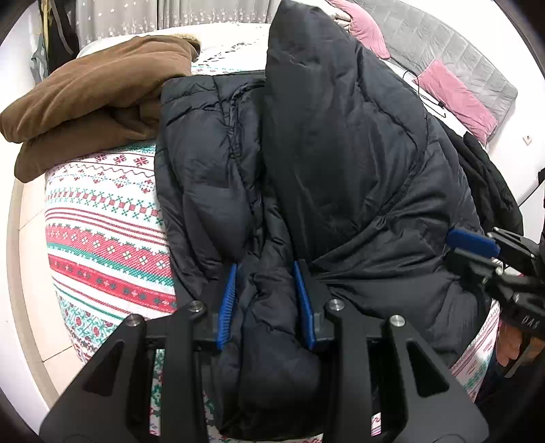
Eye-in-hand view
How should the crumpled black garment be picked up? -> Pinch a fold of the fabric firmly and lift slowly, without catching the bedspread underneath.
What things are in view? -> Black garment, brown folded fabric, patterned bedspread, pink pillows, grey headboard, grippers, part of a hand
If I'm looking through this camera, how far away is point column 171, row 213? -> 14.4 centimetres
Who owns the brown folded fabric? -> I can't tell from the photo who owns it.
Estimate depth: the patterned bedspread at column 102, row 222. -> 14.1 centimetres
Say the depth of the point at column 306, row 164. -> 12.7 centimetres
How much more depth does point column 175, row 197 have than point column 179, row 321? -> 7.8 centimetres
